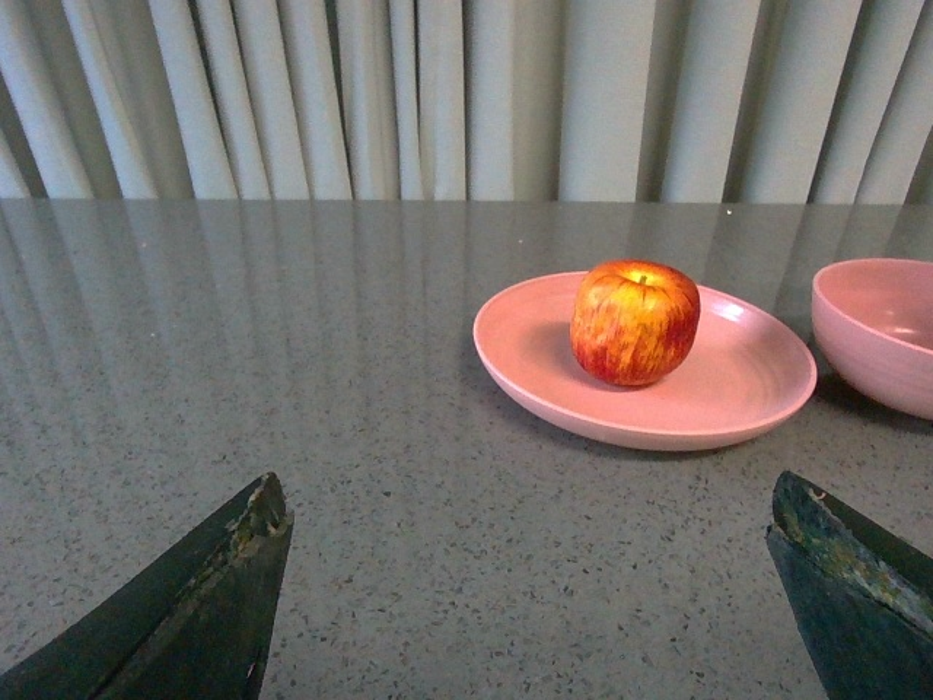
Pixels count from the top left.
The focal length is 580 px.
If the robot shifts sideways to the camera's right, does it go toward or away from the apple?
Answer:
Toward
Bucketing x into two bins where bin 0 is the right half, which does the part of the plate at 747,375 fall in, column 0 or column 1?
Answer:
Column 0
If the photo were mistakenly rotated 180 degrees and then flipped top-to-bottom, which side of centre would the apple be on, left or right?
Answer:
Left
